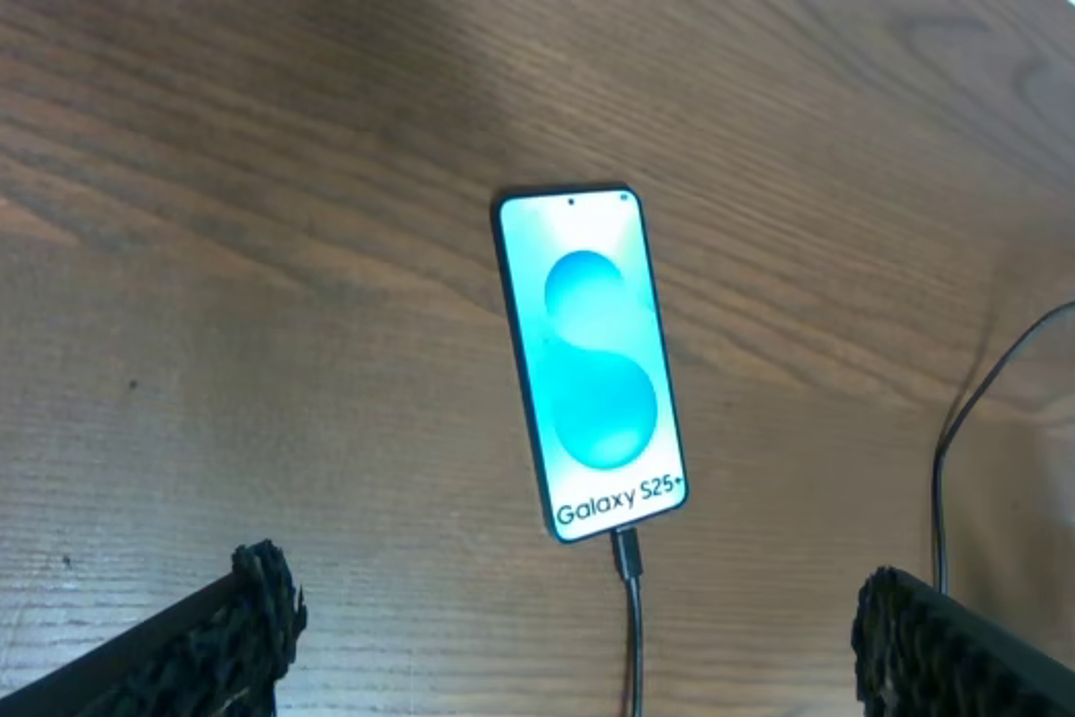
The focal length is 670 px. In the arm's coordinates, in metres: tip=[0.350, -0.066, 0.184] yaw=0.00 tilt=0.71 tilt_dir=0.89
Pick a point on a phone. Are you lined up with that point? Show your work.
Phone: at (592, 360)
Going straight down, the gripper lands at: (339, 486)
Offset right in the picture ~ 0.108 m
Offset up in the picture ~ 0.055 m
Picture right, in the arm's axes = (cos(yaw), sin(yaw)) = (cos(0.00), sin(0.00)) = (1.000, 0.000)
Picture up, in the arm's axes = (-sin(yaw), cos(yaw)) = (0.000, 1.000)
Move = offset right * picture right + offset up * picture up = 0.108 * (1.000, 0.000) + 0.055 * (0.000, 1.000) = (0.108, 0.055) m
Target = tip + move = (0.350, -0.066) + (0.108, 0.055) = (0.458, -0.011) m
Length of the move = sqrt(0.108**2 + 0.055**2) = 0.121 m
Lined up (within 0.02 m)? 0.121 >= 0.02, so no
